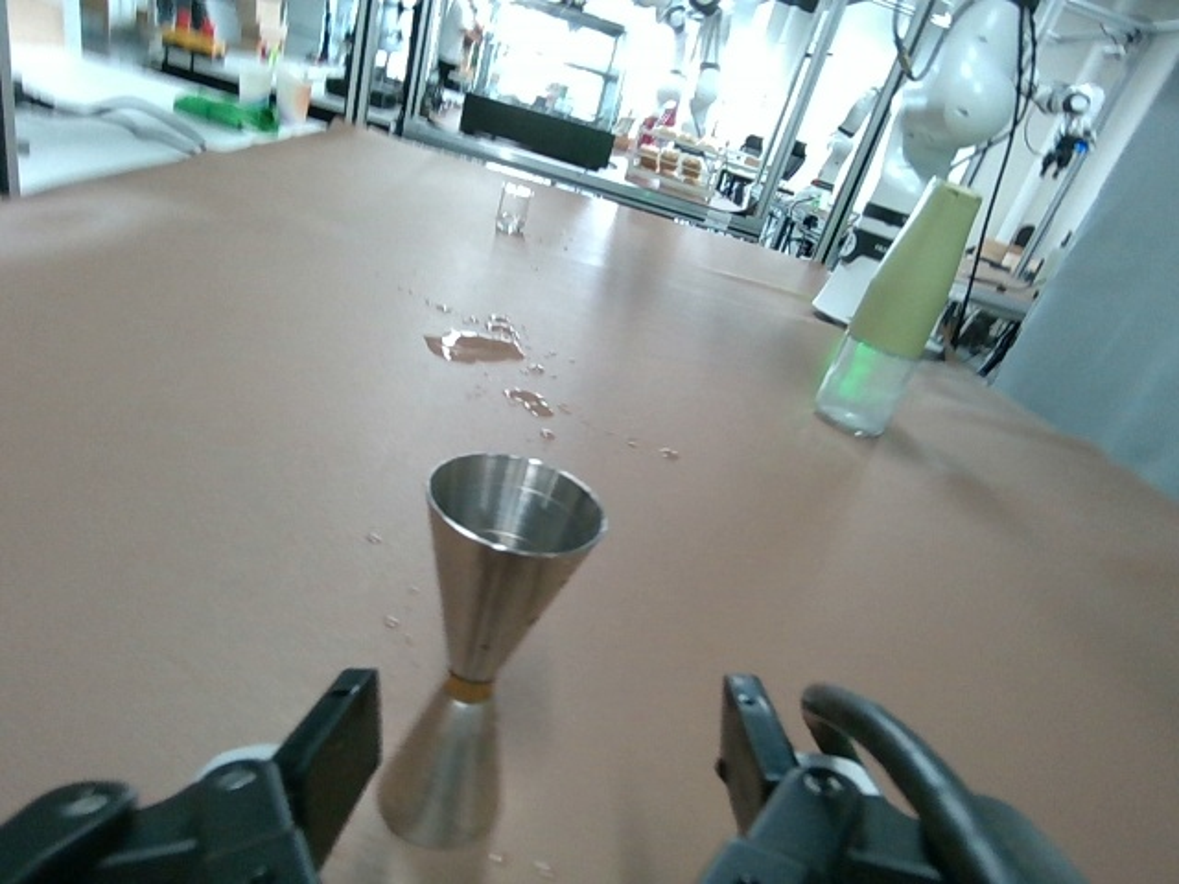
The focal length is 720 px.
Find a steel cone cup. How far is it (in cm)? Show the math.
Position in the image: (518, 523)
Opposite edges: (437, 574), (586, 554)
Size in pixels = sqrt((586 - 437)**2 + (574 - 554)**2) = 150 px
Physical size ~ 3.9 cm
Distance = focal length * physical size / size in pixels = 720 * 3.9 / 150 = 18.7 cm
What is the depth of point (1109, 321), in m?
1.630
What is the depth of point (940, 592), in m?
0.458
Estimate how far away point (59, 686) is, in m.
0.232
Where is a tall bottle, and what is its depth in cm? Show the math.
Position in the image: (861, 391)
Opposite edges: (844, 427), (958, 186)
Size in pixels = sqrt((958 - 844)**2 + (427 - 186)**2) = 267 px
Physical size ~ 23.1 cm
Distance = focal length * physical size / size in pixels = 720 * 23.1 / 267 = 62.3 cm
